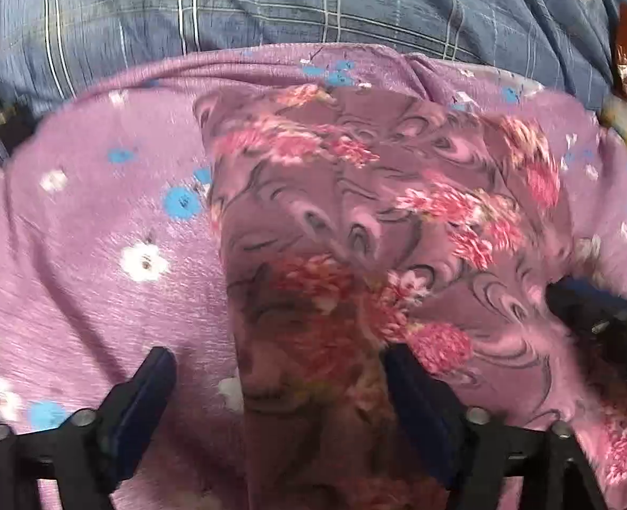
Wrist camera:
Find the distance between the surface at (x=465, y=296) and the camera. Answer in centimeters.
~11.5cm.
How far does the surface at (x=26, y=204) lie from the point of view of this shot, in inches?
~6.1in.
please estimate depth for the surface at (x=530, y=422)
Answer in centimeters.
~8.9cm.
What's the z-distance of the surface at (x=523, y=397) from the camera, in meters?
~0.094m.
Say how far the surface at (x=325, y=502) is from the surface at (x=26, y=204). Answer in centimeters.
~23.6cm.
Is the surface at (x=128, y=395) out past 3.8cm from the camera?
Yes.
